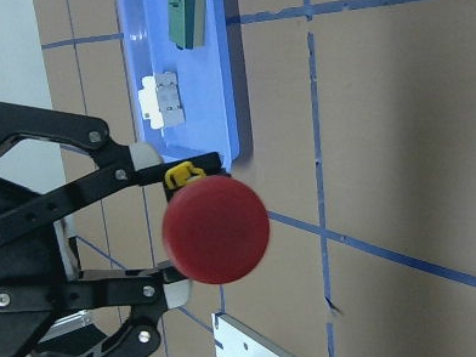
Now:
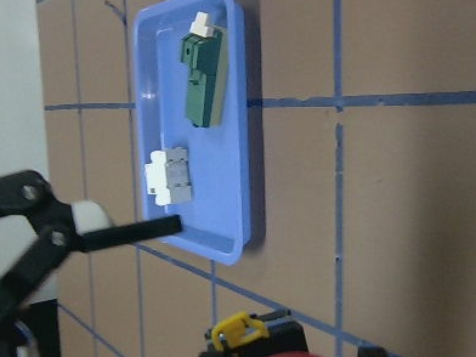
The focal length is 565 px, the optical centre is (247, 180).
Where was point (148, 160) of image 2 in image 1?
[140, 87]
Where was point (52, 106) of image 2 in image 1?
[49, 44]
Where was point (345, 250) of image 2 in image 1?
[323, 154]
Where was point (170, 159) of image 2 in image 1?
[160, 84]
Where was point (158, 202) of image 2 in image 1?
[153, 126]
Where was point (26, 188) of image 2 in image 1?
moved
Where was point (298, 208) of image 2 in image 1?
[279, 118]
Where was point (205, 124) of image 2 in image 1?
[189, 45]
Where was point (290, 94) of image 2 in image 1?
[264, 7]
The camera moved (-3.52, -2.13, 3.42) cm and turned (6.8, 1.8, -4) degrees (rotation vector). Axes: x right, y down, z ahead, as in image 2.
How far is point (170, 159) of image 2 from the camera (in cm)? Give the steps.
Match in image 1: (160, 84)
Lens distortion: small
With the camera's turn undone = (160, 84) rotated by (-6.8, -1.8, 4) degrees = (148, 145)
Shift in x = 148 − 170 = -22 px
Pixels from centre = 148 − 247 = -99 px
Depth = (focal length × move right − pixels from centre × move ahead) / shift = (565 × (-3.52) − (-99) × 3.42) / (-22) = (-1988.8 − (-338.58)) / (-22) = -1650.22 / (-22) = 75.0 cm
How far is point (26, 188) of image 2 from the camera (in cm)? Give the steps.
Match in image 1: it moved, so can't triangulate
Estimated depth ≈ 25.3 cm
